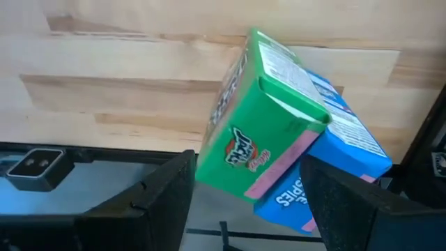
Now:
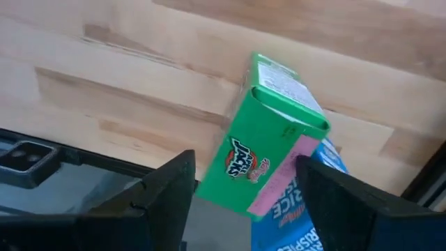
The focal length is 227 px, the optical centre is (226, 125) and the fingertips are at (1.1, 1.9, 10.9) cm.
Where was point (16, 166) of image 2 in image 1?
[30, 173]
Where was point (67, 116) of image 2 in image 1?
[63, 117]
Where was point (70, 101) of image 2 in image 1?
[61, 102]
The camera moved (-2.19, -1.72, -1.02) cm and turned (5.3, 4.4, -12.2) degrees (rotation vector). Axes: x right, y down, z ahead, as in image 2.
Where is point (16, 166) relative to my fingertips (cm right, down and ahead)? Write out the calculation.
Match in image 1: (30, 173)
Lens distortion: small
Without the rotation = (30, 173) rotated by (-5.3, -4.4, 12.2) degrees = (-15, 151)
Disparity in x = -15 - 16 = -31 px
Pixels from centre = -15 - 226 = -241 px
Depth = (focal length * move right - pixels from centre * move ahead) / disparity = (227 * (-2.19) - (-241) * (-1.02)) / (-31) = (-497.13 - 245.82) / (-31) = -742.95 / (-31) = 24.0 cm
Right of the camera ~ -22.6 cm
Down from the camera ~ 4.3 cm
Offset = (right, down, depth) - fingertips = (-22.6, 4.3, 24.0) - (1.1, 1.9, 10.9) = (-23.7, 2.4, 13.1) cm
Between the fingers? no
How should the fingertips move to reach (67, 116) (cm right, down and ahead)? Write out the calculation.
Match in image 1: (63, 117)
Lens distortion: small
Without the rotation = (63, 117) rotated by (-5.3, -4.4, 12.2) degrees = (40, 100)
Disparity in x = 40 - 67 = -27 px
Pixels from centre = 40 - 226 = -186 px
Depth = (focal length * move right - pixels from centre * move ahead) / disparity = (227 * (-2.19) - (-186) * (-1.02)) / (-27) = (-497.13 - 189.72) / (-27) = -686.85 / (-27) = 25.4 cm
Right of the camera ~ -18.1 cm
Down from the camera ~ -1.1 cm
Offset = (right, down, depth) - fingertips = (-18.1, -1.1, 25.4) - (1.1, 1.9, 10.9) = (-19.2, -3.0, 14.5) cm
Between the fingers? no
